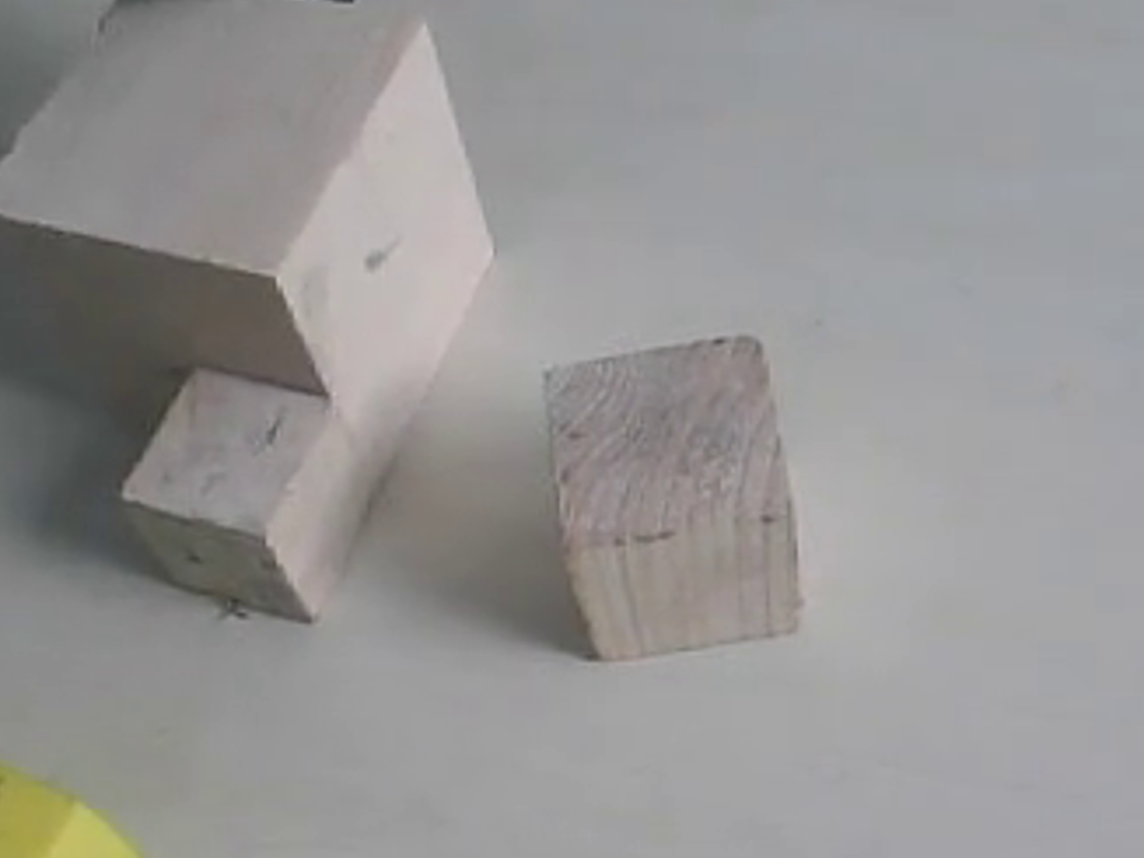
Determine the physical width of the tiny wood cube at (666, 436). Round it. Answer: 0.05 metres
